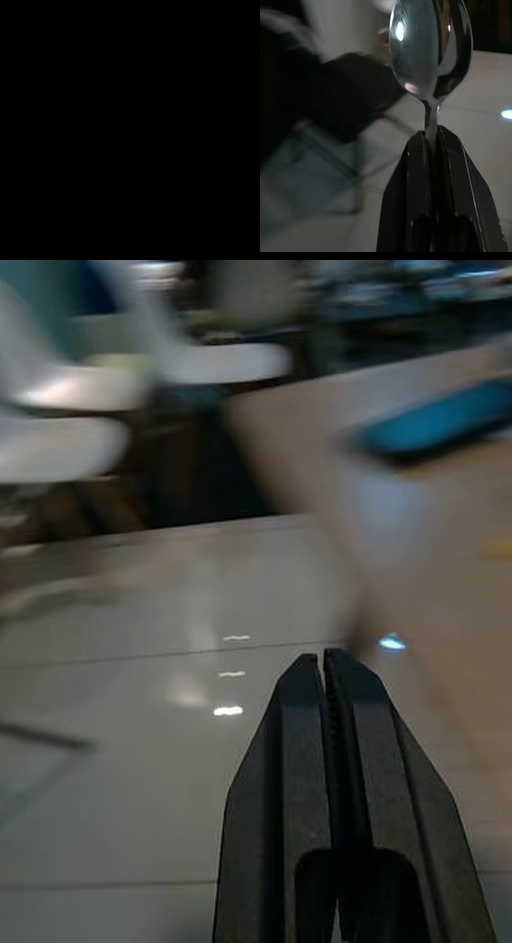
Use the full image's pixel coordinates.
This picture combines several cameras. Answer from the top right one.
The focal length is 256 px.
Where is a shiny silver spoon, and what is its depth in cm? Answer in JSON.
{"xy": [429, 33], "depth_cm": 11.3}
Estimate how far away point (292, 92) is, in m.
0.81
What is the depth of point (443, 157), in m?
0.08
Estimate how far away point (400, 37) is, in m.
0.12
